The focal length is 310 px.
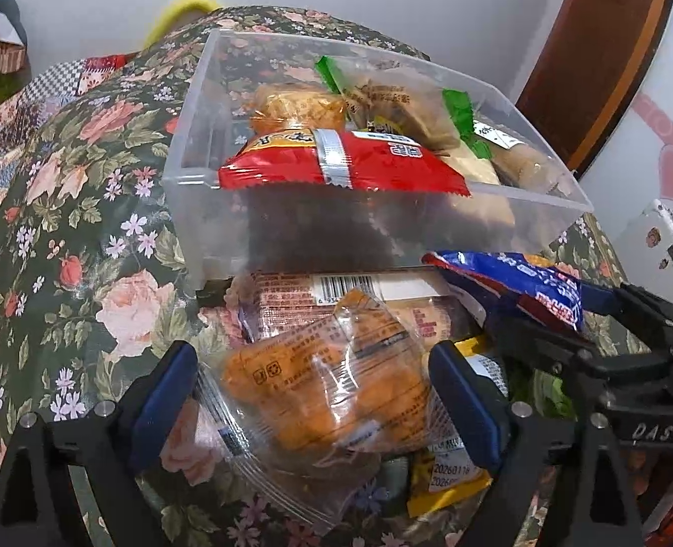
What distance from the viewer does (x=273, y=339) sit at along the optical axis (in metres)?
0.111

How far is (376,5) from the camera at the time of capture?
1.093m

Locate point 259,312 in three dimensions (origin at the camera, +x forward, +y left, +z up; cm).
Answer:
(12.5, 3.2, -1.6)

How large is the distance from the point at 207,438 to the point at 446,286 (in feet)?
0.436

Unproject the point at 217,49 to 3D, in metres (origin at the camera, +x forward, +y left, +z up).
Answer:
(0.144, 0.072, 0.139)

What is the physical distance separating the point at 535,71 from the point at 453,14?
76.7 cm

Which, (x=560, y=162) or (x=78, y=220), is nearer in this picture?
(x=78, y=220)

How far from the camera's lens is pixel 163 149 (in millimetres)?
177

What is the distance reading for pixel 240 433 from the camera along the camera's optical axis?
10.4 cm

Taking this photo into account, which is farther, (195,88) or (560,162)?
(560,162)

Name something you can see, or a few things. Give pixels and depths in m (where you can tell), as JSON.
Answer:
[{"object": "green-edged pastry pack", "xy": [389, 95], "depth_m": 0.140}, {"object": "red packet", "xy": [349, 166], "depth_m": 0.100}, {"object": "orange bun", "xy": [298, 106], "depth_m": 0.154}, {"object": "yellow sachet", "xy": [445, 478], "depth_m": 0.098}, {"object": "clear plastic bin", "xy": [515, 216]}, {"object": "floral tablecloth", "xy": [77, 216], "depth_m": 0.140}]

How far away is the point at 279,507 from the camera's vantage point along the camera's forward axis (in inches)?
3.77

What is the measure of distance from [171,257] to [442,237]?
142mm

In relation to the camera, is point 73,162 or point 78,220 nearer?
point 78,220

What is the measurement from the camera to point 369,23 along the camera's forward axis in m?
1.185

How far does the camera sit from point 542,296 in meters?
0.117

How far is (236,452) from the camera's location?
102mm

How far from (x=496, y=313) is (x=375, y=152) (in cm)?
9.3
